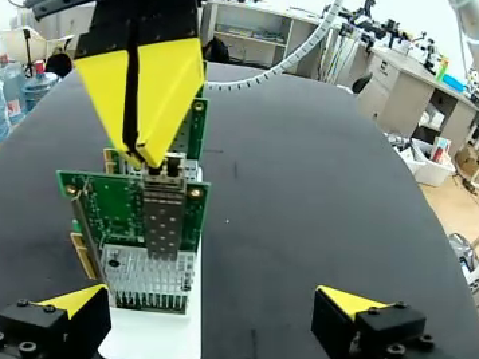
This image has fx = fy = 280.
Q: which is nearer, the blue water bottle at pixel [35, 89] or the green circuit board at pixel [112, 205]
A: The green circuit board.
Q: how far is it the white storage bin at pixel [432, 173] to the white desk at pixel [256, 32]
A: 202.5 centimetres.
